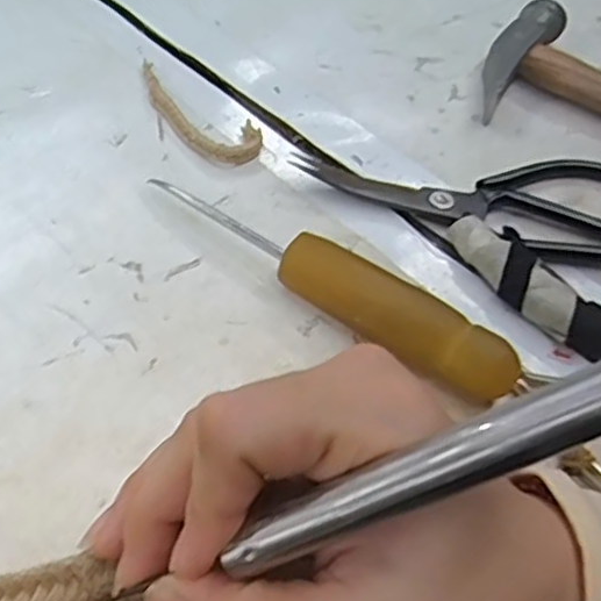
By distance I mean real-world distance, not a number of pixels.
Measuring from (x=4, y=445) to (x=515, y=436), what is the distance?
0.200 m

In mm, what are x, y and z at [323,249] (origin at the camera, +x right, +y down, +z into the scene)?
(10, -22, 320)

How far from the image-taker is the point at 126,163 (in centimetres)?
36.3

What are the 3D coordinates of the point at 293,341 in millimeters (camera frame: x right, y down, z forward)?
(-3, 17, 320)

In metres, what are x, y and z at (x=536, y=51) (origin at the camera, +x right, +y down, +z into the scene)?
(0.132, -0.140, 0.420)

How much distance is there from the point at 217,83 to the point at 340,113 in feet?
0.235

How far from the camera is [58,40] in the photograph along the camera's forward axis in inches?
16.07

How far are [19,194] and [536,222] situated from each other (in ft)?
0.826

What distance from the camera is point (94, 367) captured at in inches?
11.63

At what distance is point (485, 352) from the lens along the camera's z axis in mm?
297

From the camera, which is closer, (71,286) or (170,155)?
(71,286)

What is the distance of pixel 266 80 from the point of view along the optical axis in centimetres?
41.3

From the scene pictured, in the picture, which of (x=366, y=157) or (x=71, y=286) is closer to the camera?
(x=71, y=286)

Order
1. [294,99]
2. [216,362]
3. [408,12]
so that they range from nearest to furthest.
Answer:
[216,362] < [294,99] < [408,12]

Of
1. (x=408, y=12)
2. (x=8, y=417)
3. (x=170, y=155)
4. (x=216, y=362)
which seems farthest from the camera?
(x=408, y=12)

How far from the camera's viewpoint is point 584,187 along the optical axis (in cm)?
38.9

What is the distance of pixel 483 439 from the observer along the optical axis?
0.153 meters

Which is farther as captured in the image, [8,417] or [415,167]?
[415,167]

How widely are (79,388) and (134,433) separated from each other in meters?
0.029

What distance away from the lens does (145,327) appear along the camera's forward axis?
31.0cm

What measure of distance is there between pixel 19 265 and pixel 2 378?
0.185 ft

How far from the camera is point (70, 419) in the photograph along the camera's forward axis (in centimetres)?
28.2

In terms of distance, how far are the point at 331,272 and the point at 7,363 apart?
14.0cm
